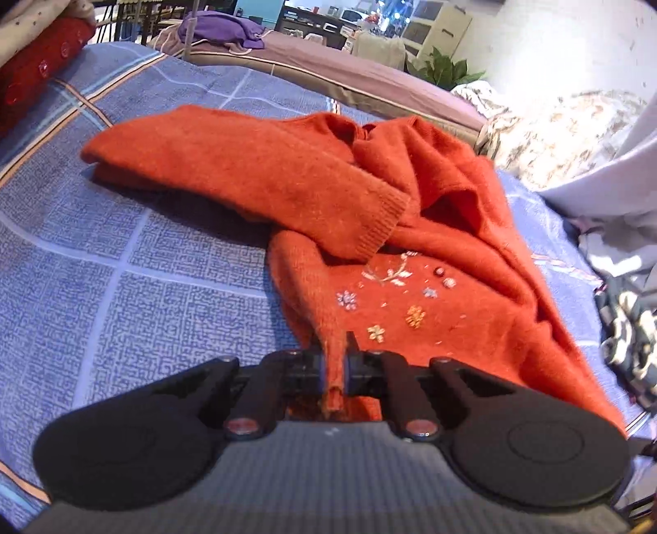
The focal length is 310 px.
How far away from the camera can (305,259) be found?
0.192 metres

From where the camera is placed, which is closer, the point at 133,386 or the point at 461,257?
the point at 133,386

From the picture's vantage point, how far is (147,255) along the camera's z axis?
0.605 feet

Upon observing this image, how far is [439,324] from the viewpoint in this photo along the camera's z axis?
0.189m

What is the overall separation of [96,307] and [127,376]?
1.97 inches

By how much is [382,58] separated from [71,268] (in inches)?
93.29

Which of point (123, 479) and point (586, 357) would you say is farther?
point (586, 357)

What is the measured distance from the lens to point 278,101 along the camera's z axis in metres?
0.407

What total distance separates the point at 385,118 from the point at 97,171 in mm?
842

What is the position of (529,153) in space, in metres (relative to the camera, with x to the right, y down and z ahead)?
(0.692, -0.405, 0.849)

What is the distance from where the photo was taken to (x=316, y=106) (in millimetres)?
439

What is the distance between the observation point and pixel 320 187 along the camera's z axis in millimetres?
227

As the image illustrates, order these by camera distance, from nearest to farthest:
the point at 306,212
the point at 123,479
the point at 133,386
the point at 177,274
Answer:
1. the point at 123,479
2. the point at 133,386
3. the point at 177,274
4. the point at 306,212

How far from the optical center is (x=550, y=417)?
0.179 feet

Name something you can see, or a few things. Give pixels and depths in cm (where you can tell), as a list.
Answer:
- red cushion (37, 69)
- purple cloth (221, 29): 65.4 cm
- orange knitted sweater (311, 176): 22.7 cm
- blue patterned bedspread (122, 287): 16.2 cm

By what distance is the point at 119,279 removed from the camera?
6.46 inches

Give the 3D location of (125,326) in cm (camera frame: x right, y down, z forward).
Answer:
(-12.0, 3.4, 14.7)

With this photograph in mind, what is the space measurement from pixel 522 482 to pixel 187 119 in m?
0.321
